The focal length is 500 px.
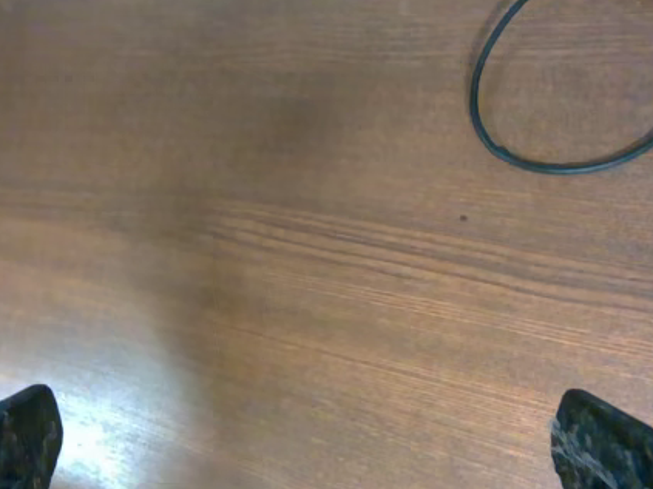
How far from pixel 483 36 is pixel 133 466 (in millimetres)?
457

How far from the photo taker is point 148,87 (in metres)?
0.507

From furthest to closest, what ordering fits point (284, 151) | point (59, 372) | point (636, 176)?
point (59, 372), point (284, 151), point (636, 176)

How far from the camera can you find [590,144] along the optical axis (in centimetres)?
34.9

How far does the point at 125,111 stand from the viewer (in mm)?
511

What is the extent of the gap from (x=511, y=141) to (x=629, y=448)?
0.324 metres

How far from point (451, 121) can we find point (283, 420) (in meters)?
0.264

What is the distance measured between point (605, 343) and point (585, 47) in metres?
0.209

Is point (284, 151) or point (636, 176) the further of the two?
point (284, 151)

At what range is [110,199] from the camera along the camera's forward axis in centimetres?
49.4

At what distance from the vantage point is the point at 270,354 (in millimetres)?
400

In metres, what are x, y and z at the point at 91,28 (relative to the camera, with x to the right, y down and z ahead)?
(-0.269, -0.248, 0.558)

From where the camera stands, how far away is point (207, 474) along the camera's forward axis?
39.8 centimetres

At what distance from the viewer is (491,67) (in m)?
0.385

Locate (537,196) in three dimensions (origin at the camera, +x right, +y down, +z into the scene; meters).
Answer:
(0.147, -0.033, 0.355)

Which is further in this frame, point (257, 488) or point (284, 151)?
point (284, 151)

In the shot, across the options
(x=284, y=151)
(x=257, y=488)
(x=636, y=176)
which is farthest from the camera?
(x=284, y=151)

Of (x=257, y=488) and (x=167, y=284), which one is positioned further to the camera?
(x=167, y=284)

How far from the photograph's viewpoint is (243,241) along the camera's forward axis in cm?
43.0

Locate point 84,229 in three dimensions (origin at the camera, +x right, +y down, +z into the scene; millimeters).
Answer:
(-246, -16, 498)

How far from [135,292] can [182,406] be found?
11.6cm

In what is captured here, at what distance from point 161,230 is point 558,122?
1.127 ft

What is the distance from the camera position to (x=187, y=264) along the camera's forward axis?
44.5cm
